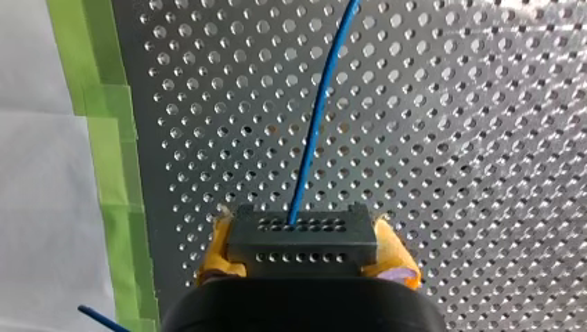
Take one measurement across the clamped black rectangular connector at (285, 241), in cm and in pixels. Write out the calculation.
Actual size: about 4.4 cm
Endpoints: (227, 242), (375, 240)
Size in pixels = sqrt((375 - 227)^2 + (242 - 240)^2) = 148 px
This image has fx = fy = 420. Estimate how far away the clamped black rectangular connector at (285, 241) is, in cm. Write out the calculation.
Distance from the camera = focal length * actual size / size in pixels = 420 * 4.4 / 148 = 12.5 cm
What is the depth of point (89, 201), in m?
0.38
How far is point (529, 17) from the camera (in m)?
0.30
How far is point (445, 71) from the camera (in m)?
0.33
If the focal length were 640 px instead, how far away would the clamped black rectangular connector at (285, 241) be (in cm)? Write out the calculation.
Distance from the camera = focal length * actual size / size in pixels = 640 * 4.4 / 148 = 19.0 cm
